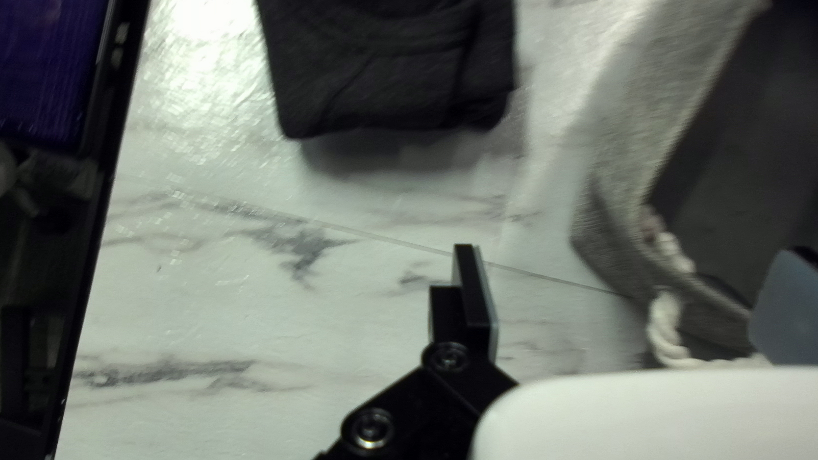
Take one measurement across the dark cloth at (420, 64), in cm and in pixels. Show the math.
Physical span ≈ 16.6 cm
Edges: (269, 64), (512, 64)
Span in pixels = 512 − 269 = 243 px
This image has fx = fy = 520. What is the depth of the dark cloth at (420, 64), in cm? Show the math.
Depth = focal length × physical span ÷ span in pixels = 520 × 16.6 ÷ 243 = 35.5 cm
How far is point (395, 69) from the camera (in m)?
0.340
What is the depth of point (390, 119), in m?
0.348
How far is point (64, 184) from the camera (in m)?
1.188
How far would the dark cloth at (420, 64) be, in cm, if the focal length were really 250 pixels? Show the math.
Depth = focal length × physical span ÷ span in pixels = 250 × 16.6 ÷ 243 = 17.1 cm
